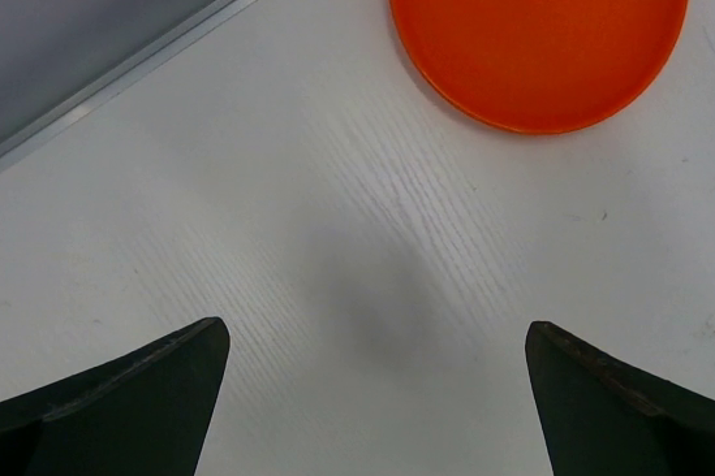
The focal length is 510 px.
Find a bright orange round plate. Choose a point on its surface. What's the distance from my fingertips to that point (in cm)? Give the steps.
Where the fingertips would meet: pixel (377, 328), depth: about 14.9 cm
Bright orange round plate: pixel (538, 40), depth: about 26.1 cm
Forward = object depth - fingertip depth = 26.1 - 14.9 = 11.2 cm
Right of the fingertips: about 7.9 cm
Down from the fingertips: about -13.6 cm
Distance = sqrt(forward^2 + right^2 + down^2) = sqrt(11.2^2 + 7.9^2 + (-13.6)^2) = 19.3 cm
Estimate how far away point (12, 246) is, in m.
0.257
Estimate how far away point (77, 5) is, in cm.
24.0
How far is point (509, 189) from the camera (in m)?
0.272
